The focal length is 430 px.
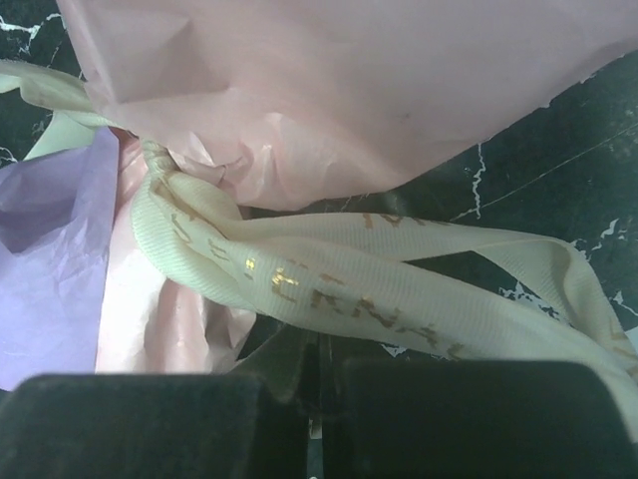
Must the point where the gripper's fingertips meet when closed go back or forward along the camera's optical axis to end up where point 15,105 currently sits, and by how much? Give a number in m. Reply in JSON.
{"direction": "forward", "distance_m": 0.044}

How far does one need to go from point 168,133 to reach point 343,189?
0.148 feet

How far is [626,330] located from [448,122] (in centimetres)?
7.5

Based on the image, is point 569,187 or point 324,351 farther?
point 569,187

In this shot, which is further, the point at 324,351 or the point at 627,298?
the point at 627,298

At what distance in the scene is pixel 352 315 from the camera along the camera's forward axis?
9.2cm

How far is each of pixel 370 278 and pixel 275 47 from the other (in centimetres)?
5.9

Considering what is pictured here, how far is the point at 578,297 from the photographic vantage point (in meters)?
0.11

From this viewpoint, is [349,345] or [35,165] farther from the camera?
[35,165]

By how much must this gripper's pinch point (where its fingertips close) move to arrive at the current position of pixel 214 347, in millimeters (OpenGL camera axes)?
(-30, -9, 29)

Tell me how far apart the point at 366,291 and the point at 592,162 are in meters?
0.07

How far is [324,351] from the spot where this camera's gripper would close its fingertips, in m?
0.06

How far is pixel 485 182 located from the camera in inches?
4.69

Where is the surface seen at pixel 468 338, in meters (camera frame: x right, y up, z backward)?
(0.031, -0.021, -0.090)

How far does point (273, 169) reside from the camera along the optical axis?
108 mm

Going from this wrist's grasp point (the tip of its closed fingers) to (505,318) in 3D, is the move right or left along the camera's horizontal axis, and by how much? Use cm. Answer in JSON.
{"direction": "right", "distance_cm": 4.0}

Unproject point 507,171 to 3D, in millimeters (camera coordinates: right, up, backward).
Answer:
(51, 18, -116)

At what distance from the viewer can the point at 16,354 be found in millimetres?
118

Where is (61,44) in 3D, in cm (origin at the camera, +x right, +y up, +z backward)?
(-10.1, 7.6, -17.0)

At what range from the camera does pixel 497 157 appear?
11.6 cm

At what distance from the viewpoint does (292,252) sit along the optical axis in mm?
93

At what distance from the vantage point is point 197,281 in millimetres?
101

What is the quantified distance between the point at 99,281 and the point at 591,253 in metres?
0.13

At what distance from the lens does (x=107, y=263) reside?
0.363ft

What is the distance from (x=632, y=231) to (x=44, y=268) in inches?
5.87
